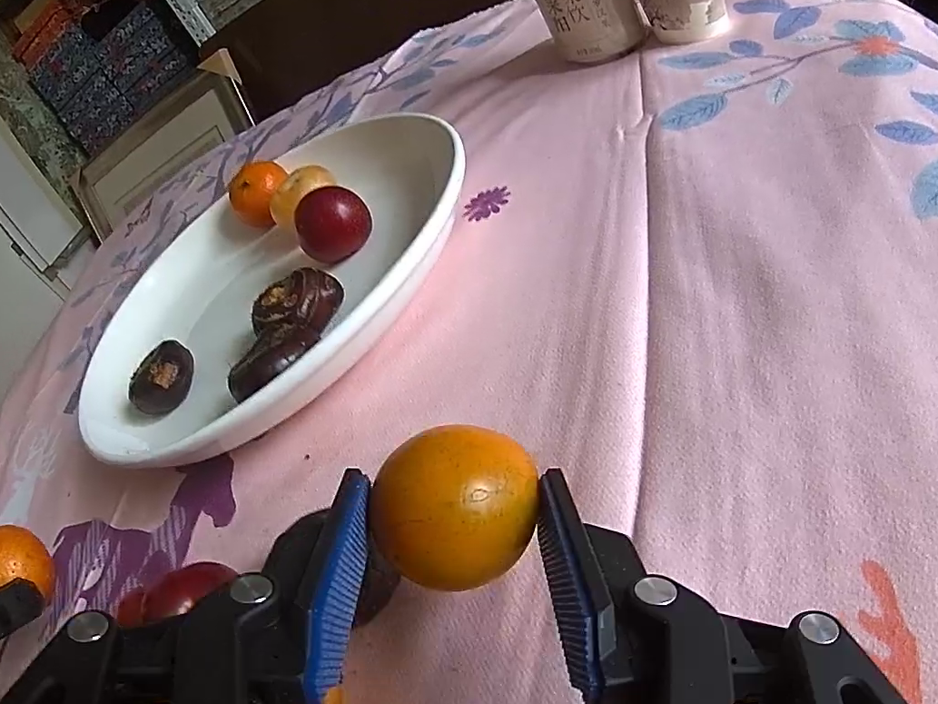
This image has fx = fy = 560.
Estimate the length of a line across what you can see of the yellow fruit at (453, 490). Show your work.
Real size ≈ 3.5 cm
Opposite edges: (450, 590), (455, 425)
Size in the image = sqrt((455 - 450)^2 + (590 - 425)^2) = 165 px
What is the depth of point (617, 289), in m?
0.19
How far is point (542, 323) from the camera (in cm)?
19.9
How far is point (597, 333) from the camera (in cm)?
18.2
